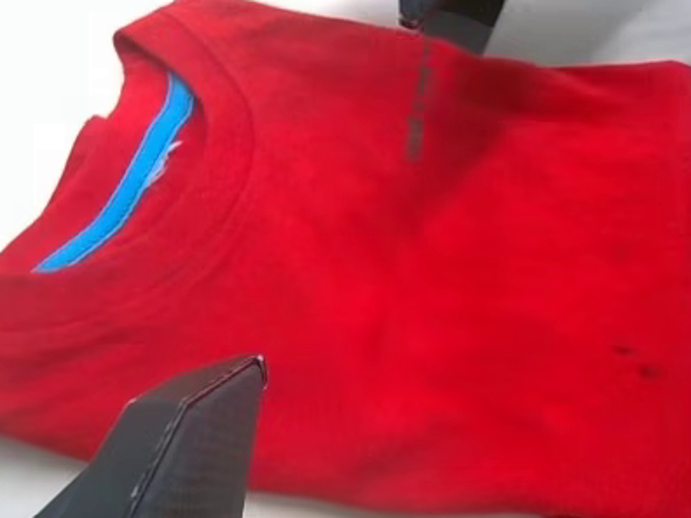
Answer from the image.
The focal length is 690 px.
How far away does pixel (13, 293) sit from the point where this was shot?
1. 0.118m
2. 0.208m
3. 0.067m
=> 2
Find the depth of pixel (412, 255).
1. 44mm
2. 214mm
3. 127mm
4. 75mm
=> 2
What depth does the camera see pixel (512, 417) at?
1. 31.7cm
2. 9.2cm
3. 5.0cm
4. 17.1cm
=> 4
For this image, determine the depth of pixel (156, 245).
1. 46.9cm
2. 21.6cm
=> 2
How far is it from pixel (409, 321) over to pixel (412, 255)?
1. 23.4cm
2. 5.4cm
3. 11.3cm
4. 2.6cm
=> 4
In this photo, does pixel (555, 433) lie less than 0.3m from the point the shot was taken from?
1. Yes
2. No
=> 1
